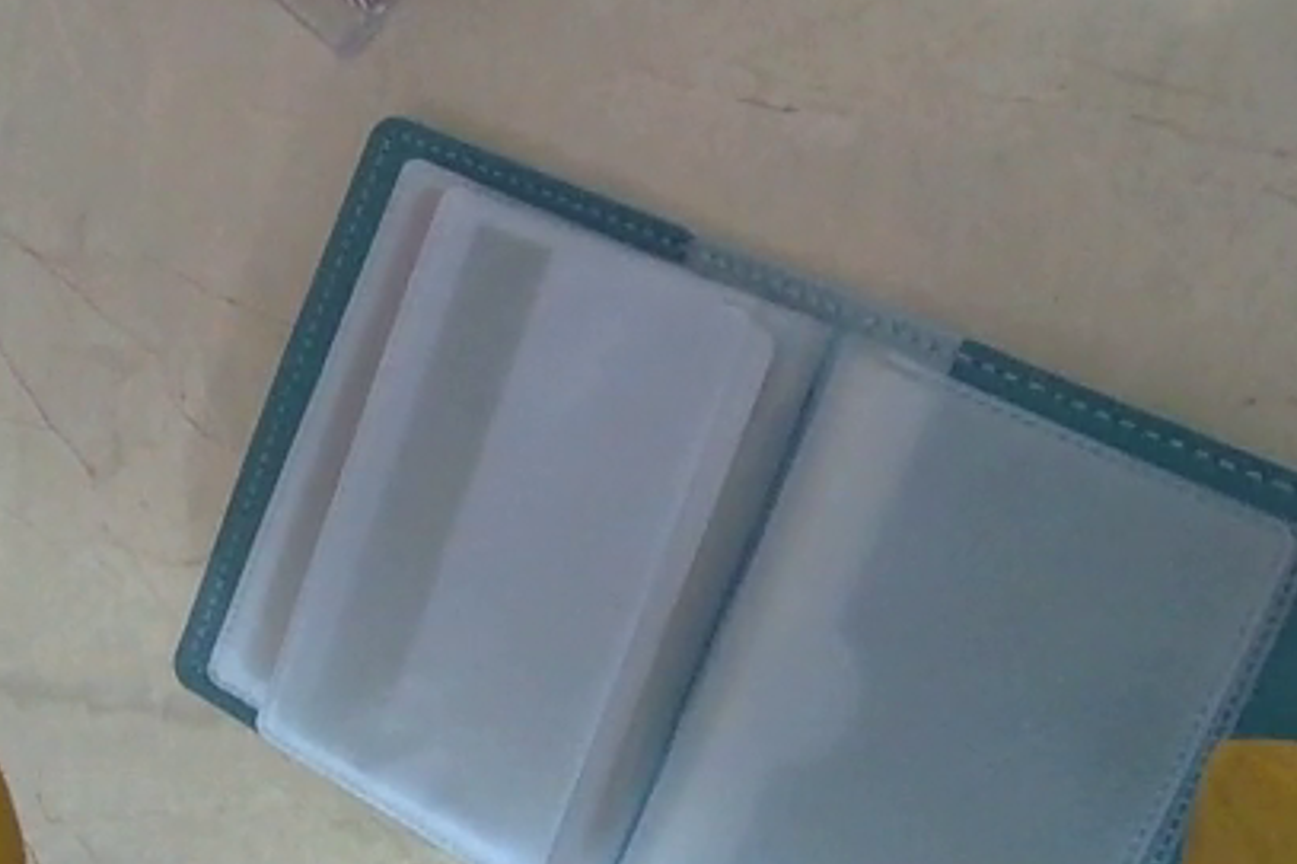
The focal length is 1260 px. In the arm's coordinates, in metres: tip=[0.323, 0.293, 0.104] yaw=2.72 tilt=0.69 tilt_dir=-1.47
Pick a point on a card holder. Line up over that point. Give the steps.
Card holder: pixel (791, 632)
Where the gripper would land: (828, 682)
Offset right in the picture ≈ -0.005 m
Offset up in the picture ≈ 0.006 m
Picture right, in the arm's axes = (cos(yaw), sin(yaw)) = (cos(2.72), sin(2.72)) = (-0.912, 0.409)
Picture up, in the arm's axes = (-sin(yaw), cos(yaw)) = (-0.409, -0.912)
Move = offset right · picture right + offset up · picture up = -0.005 · (-0.912, 0.409) + 0.006 · (-0.409, -0.912) = (0.002, -0.008) m
Goal = tip + move = (0.323, 0.293) + (0.002, -0.008) = (0.325, 0.285) m
Length of the move = √(0.002² + (-0.008)²) = 0.008 m
Lined up already (within 0.02 m)? 0.008 < 0.02, so yes
